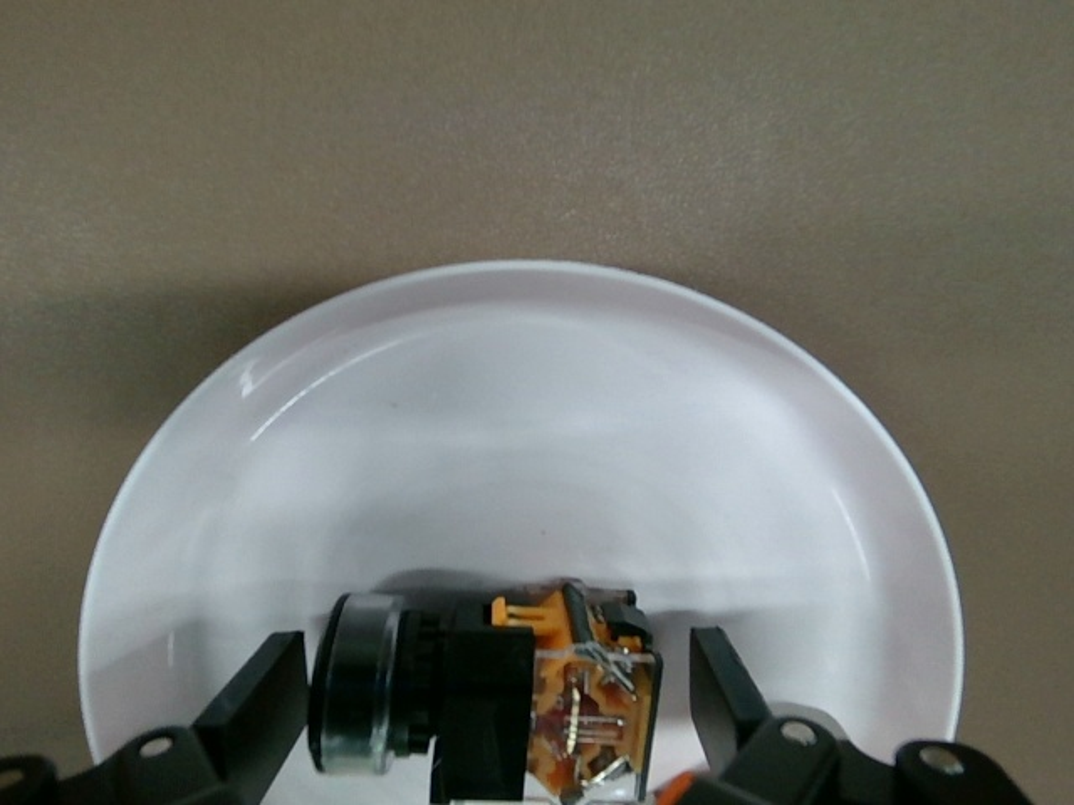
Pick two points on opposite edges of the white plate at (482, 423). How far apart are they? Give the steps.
Physical size ≈ 16.4 cm
Edges: (116, 500), (943, 537)
Size in the image = sqrt((943 - 116)^2 + (537 - 500)^2) = 828 px
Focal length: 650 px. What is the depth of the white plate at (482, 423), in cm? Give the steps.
Distance from the camera = focal length * physical size / size in the image = 650 * 16.4 / 828 = 12.9 cm
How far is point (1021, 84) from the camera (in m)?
0.130
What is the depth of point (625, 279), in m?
0.122
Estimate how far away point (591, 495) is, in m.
0.142
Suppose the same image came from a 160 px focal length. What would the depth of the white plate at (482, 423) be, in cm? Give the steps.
Distance from the camera = focal length * physical size / size in the image = 160 * 16.4 / 828 = 3.2 cm
